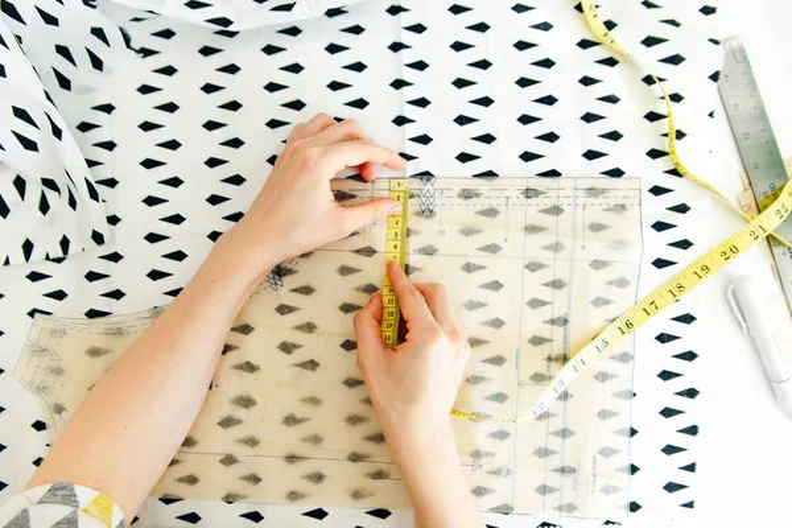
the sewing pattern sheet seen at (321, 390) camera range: 64.8 centimeters
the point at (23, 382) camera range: 64.3 centimeters
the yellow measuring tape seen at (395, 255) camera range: 64.9 centimeters
